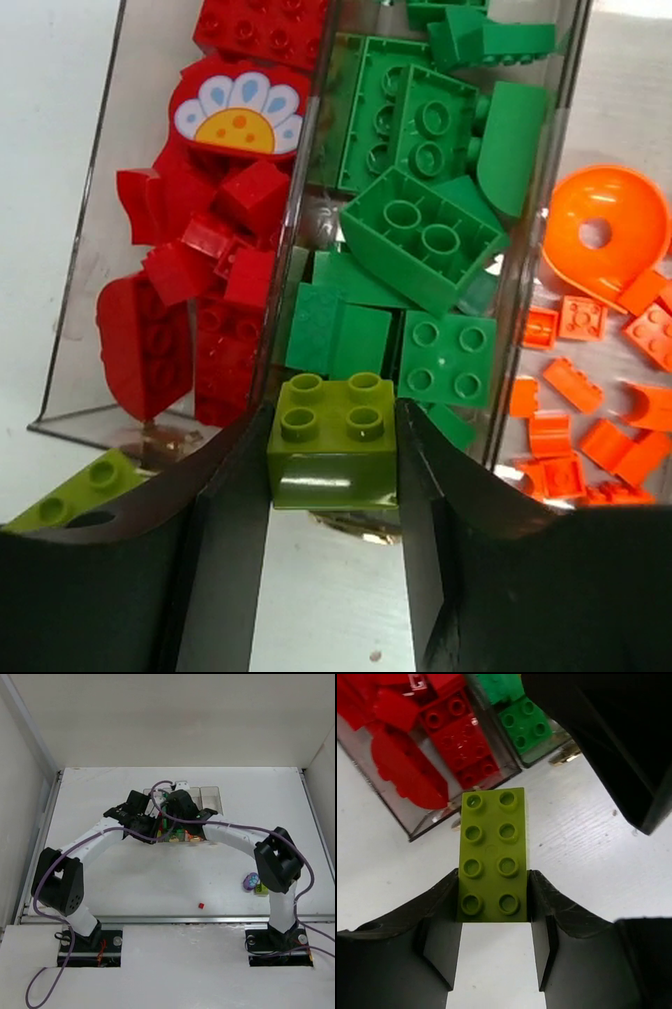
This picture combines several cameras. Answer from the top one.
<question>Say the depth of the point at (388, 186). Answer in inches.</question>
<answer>7.8 inches</answer>
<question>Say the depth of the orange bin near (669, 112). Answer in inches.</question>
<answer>8.5 inches</answer>
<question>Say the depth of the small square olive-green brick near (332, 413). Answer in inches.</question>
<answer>5.6 inches</answer>
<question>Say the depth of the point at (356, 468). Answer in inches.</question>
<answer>5.2 inches</answer>
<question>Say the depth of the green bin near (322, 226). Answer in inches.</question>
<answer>8.5 inches</answer>
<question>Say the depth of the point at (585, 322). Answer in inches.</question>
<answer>8.3 inches</answer>
